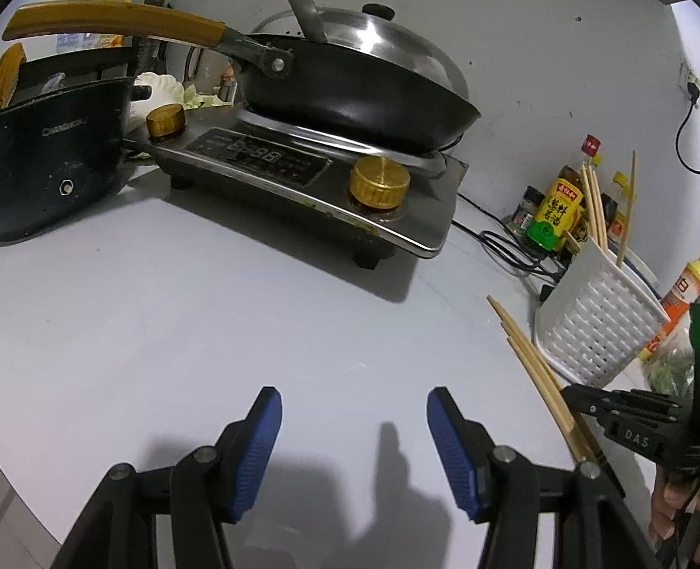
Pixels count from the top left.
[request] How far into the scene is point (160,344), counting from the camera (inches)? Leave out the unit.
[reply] 6.0
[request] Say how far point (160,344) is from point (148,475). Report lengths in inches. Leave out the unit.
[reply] 4.1
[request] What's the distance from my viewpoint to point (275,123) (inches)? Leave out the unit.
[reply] 10.6
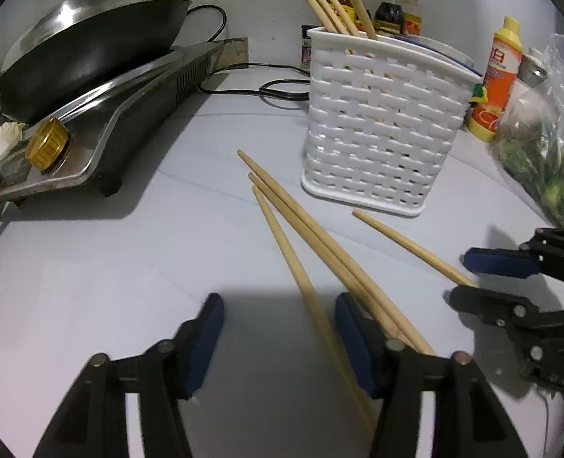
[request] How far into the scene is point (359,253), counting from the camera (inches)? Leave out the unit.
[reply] 5.9
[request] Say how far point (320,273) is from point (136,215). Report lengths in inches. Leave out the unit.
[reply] 5.9
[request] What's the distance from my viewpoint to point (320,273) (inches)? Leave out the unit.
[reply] 5.5
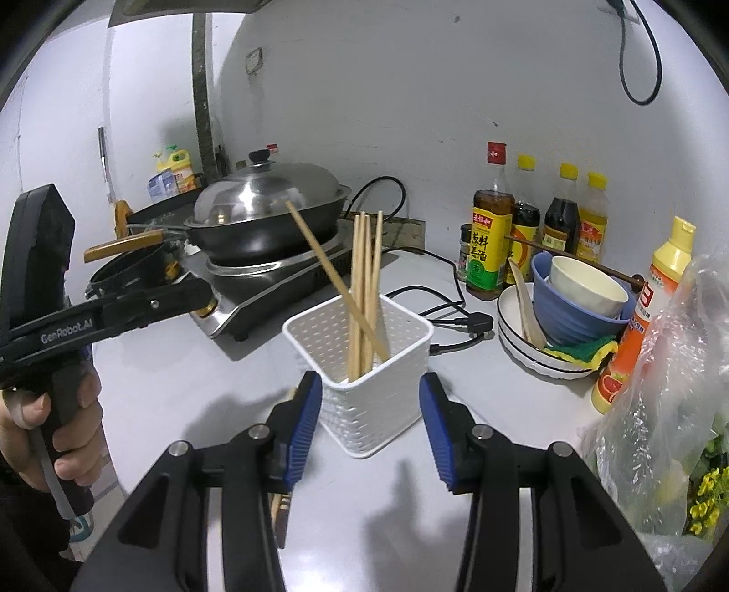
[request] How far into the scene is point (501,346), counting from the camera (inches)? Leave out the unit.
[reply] 14.3
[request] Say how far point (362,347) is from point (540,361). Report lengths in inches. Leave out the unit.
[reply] 8.3
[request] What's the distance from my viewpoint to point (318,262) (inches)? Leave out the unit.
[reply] 17.3
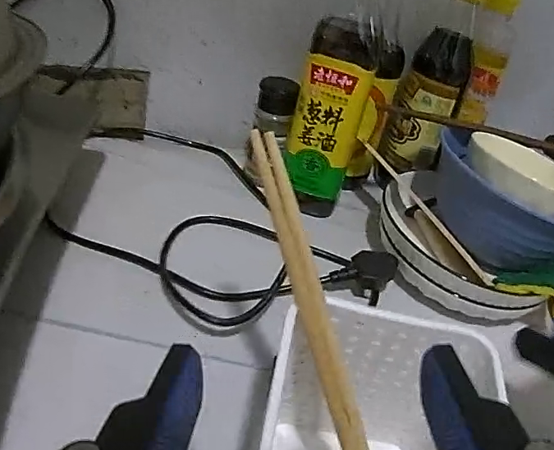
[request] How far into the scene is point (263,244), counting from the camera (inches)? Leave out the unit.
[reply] 17.5
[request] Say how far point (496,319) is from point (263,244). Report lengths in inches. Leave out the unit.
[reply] 8.4
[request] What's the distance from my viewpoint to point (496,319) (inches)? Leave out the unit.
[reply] 15.6
